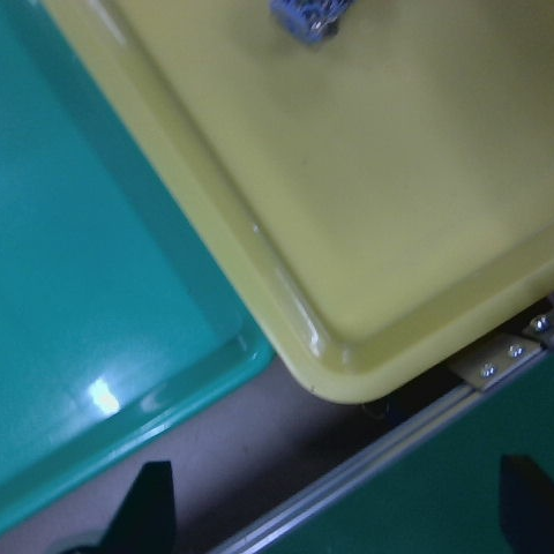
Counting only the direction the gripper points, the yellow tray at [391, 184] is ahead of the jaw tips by 14 centimeters.
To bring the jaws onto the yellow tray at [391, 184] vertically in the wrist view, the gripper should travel 9 centimeters up.
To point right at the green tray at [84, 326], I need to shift 13 centimeters left and 2 centimeters up.
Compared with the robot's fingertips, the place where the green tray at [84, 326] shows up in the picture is higher.
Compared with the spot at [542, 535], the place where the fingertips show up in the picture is higher.
